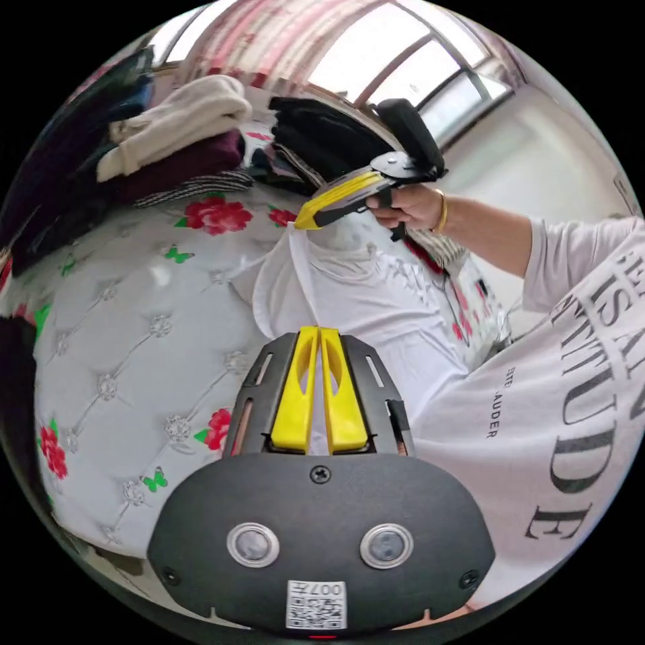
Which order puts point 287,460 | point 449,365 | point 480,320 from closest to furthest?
point 287,460 → point 449,365 → point 480,320

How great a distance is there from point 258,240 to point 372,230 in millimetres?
435

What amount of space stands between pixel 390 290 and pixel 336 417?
460 millimetres

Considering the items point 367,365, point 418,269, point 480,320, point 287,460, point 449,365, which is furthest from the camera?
point 480,320

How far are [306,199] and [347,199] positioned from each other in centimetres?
43.1

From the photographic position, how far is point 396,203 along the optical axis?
0.572ft

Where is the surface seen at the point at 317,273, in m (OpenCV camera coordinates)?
(-0.014, -0.110, 0.375)

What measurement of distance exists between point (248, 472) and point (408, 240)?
943 millimetres

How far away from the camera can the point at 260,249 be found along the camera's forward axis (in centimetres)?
33.6

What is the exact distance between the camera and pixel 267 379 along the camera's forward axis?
0.269 ft

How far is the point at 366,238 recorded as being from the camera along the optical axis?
1.821ft

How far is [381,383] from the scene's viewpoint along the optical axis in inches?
3.33

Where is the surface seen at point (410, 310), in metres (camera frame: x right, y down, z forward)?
(0.232, -0.047, 0.478)

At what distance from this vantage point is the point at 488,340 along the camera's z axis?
0.880 metres

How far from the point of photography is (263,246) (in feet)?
1.121

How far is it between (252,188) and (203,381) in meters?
0.486

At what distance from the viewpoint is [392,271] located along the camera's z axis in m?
0.528

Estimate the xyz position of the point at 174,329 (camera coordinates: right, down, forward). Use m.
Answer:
(-0.205, 0.002, 0.210)

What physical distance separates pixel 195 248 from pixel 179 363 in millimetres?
200

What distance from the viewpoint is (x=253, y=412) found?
0.222 ft

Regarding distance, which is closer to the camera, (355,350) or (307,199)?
(355,350)

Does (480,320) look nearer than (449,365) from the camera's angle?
No

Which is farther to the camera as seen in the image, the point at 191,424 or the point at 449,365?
the point at 449,365
